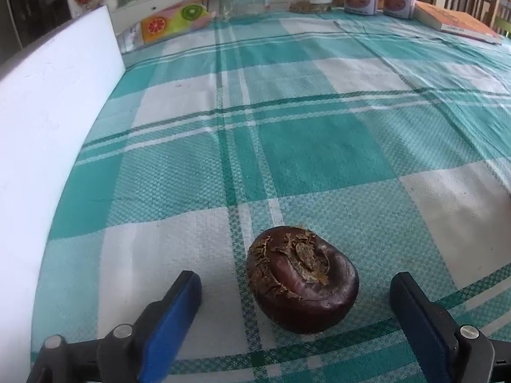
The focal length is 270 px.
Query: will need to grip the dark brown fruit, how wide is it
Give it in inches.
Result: 1.7 in, roughly.
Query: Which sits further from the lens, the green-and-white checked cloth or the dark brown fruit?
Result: The green-and-white checked cloth is farther.
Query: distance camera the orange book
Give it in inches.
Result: That's 15.3 in.
